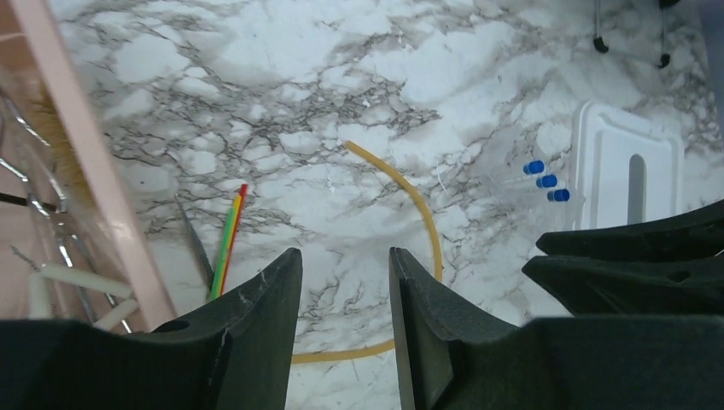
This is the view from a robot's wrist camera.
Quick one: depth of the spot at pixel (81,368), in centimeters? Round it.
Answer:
~4 centimeters
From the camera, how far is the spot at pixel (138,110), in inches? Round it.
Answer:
~12 inches
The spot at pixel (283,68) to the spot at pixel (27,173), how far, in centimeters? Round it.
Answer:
~22 centimeters
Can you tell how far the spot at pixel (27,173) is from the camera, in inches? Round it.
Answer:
~11 inches
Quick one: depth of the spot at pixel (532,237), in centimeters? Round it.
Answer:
~46 centimeters
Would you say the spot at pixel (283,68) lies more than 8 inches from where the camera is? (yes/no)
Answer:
yes
